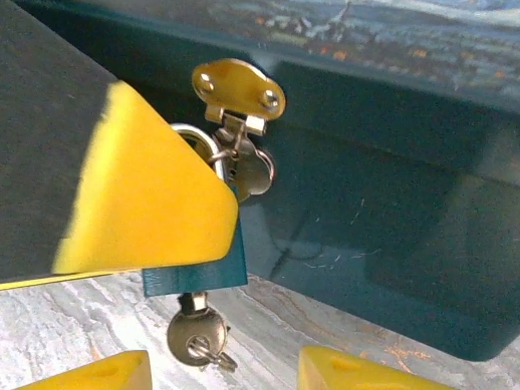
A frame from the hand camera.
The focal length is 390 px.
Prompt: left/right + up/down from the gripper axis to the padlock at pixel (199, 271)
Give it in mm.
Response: Move 6 millimetres to the left and 23 millimetres up.

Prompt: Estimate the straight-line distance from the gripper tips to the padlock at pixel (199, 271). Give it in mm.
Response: It measures 24 millimetres.

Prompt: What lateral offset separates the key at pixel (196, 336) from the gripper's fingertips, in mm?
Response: I'd say 7 millimetres to the left.

